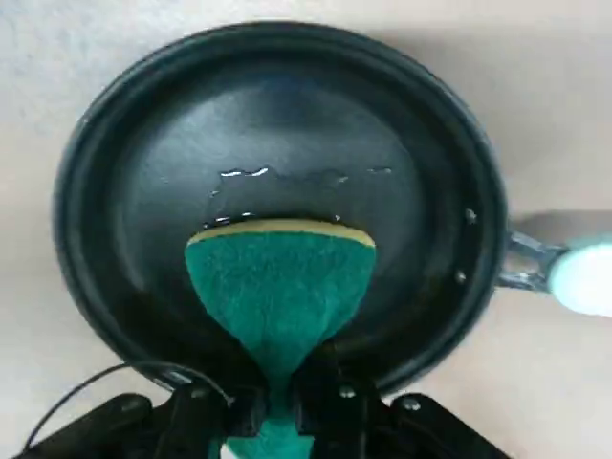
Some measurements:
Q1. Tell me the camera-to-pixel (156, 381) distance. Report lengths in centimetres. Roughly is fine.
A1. 16 centimetres

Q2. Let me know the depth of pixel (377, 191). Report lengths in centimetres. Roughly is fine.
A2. 15 centimetres

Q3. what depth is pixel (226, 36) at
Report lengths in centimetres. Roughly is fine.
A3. 10 centimetres

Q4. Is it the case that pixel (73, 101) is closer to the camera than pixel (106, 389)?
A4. Yes

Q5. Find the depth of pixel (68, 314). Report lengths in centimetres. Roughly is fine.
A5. 18 centimetres

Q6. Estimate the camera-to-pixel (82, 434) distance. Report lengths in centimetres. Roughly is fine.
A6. 9 centimetres

